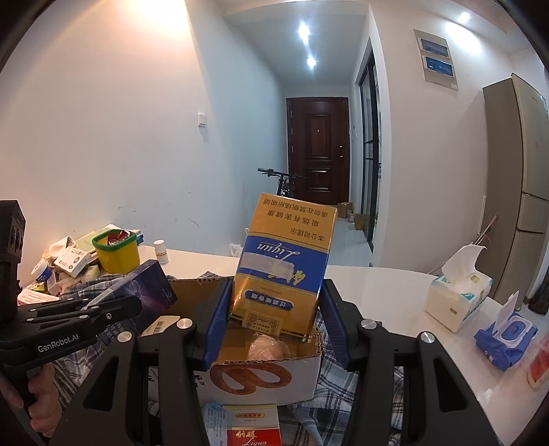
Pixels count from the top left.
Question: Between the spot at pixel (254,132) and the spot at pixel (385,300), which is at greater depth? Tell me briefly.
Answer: The spot at pixel (254,132).

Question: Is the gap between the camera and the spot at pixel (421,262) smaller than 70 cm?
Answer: Nope.

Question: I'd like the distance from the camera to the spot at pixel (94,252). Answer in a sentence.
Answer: I'd estimate 45.4 cm.

